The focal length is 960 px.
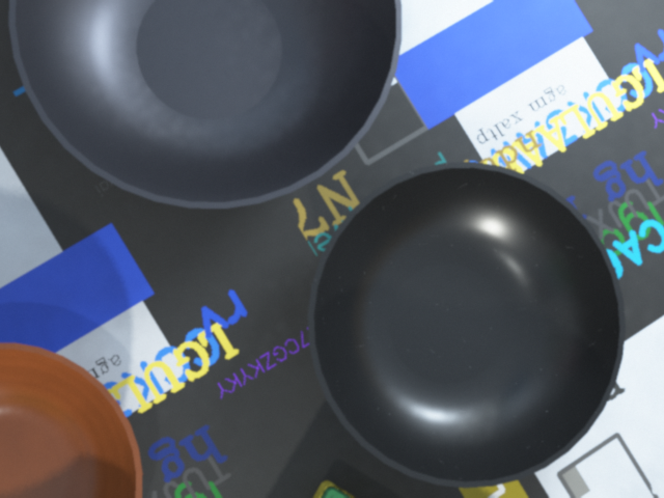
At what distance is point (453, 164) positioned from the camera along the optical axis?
1.558 feet

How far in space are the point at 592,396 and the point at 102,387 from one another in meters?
0.241

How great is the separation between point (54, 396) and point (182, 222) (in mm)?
109

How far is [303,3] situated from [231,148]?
0.088 meters

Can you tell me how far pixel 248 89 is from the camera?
0.509 m

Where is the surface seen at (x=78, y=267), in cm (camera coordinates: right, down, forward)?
(-13.1, 0.9, 49.3)

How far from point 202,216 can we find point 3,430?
0.147 metres

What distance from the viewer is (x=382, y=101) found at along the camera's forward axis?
18.17 inches

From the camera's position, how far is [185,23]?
50.7cm

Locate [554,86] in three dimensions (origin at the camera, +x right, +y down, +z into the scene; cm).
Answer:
(12.3, -9.0, 53.5)

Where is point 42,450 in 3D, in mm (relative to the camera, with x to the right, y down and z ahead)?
(-145, 101, 478)

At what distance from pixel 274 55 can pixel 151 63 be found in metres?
0.065

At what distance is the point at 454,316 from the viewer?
0.512 m

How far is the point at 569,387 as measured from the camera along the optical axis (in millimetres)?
495

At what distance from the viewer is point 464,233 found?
1.680 feet

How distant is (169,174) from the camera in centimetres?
47.6

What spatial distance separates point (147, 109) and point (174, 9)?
56 millimetres

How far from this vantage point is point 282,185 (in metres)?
0.459
